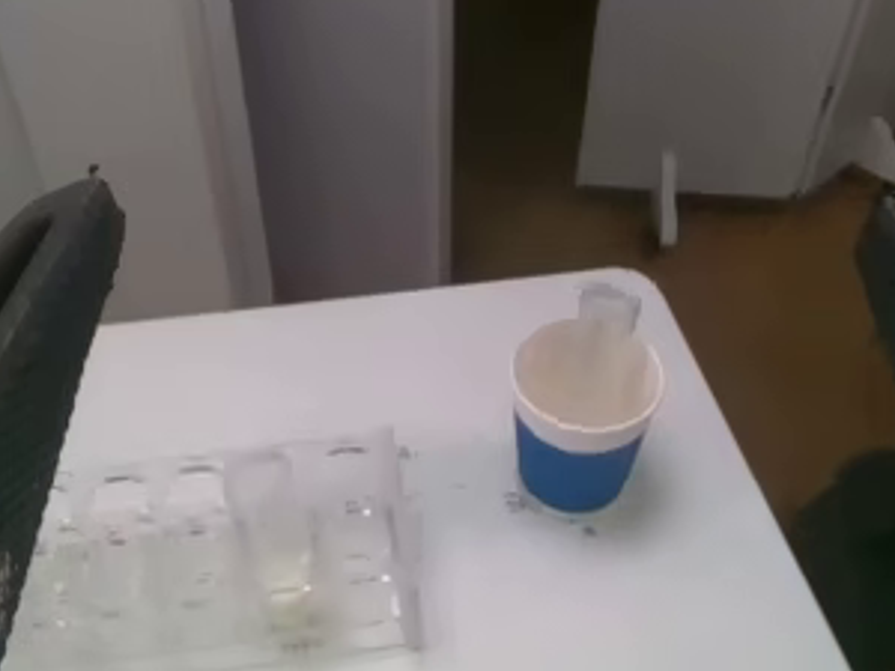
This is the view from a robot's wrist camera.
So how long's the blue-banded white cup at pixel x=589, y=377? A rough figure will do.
Around 101mm.

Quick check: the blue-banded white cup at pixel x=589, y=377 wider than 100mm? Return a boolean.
False

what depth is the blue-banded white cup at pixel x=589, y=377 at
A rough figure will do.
Around 489mm.

